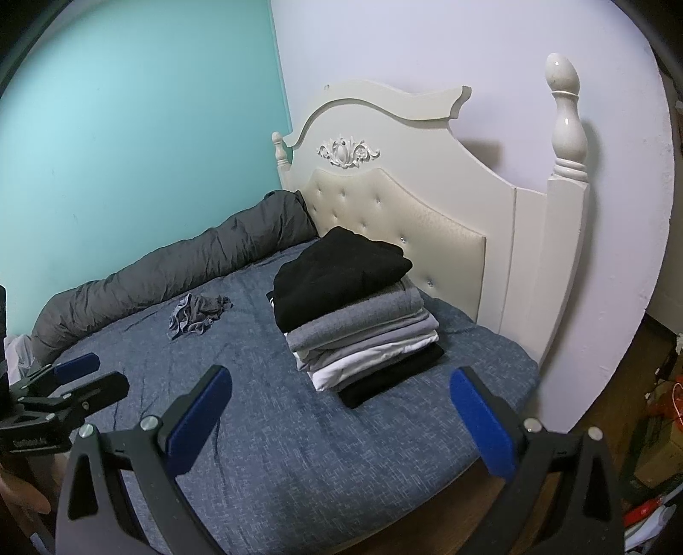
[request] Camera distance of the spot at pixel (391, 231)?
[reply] Its depth is about 710 mm.
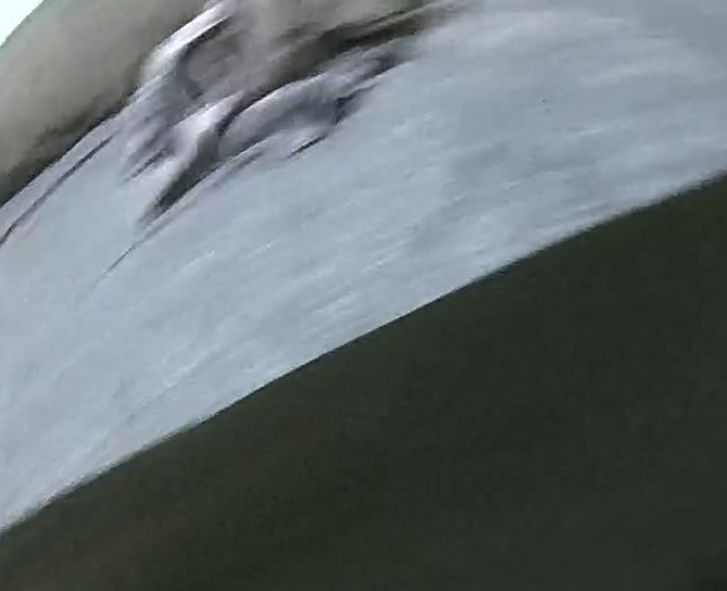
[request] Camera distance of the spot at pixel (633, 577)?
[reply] Its depth is about 131 mm.
